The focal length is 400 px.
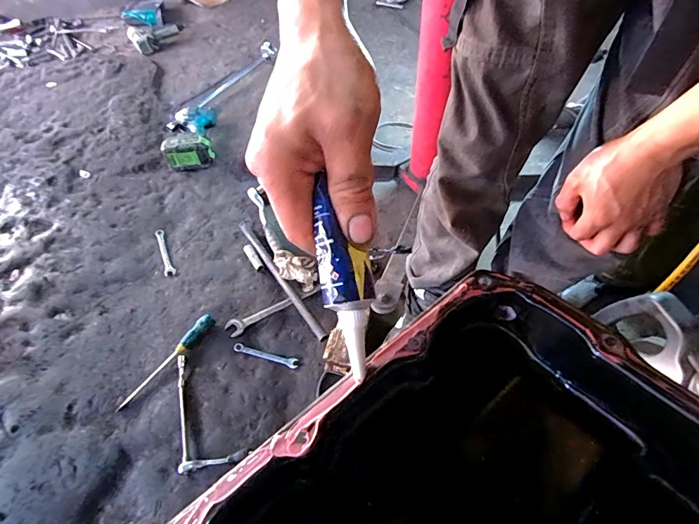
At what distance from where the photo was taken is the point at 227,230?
1.075 m

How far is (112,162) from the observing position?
125.0 centimetres

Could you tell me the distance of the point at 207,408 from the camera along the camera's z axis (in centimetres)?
77.2

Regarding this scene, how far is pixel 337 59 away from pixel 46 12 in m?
2.648

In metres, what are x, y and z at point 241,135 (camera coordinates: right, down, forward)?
(-0.357, -0.420, 1.322)

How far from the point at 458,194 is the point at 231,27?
184.8cm

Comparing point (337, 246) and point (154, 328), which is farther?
point (154, 328)

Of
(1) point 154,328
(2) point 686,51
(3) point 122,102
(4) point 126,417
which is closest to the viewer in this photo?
(2) point 686,51

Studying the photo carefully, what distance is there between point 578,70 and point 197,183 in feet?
3.472

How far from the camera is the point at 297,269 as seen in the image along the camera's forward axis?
897mm

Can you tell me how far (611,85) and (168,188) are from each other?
113.2cm

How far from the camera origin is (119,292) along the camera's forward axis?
3.115 feet

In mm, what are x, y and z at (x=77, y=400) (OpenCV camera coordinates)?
(-531, 269, 779)

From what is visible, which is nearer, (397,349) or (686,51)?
(397,349)

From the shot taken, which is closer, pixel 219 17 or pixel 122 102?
pixel 122 102

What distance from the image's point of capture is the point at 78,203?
3.700ft

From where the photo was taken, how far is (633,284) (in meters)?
0.866

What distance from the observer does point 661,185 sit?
39.4 cm

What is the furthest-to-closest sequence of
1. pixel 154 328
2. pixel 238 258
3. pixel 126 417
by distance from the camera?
pixel 238 258
pixel 154 328
pixel 126 417

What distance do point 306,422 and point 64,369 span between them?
2.780 feet

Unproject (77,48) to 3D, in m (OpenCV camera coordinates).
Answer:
(-1.240, -0.974, 1.825)

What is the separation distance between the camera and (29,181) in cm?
118.8

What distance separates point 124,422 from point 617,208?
2.822ft
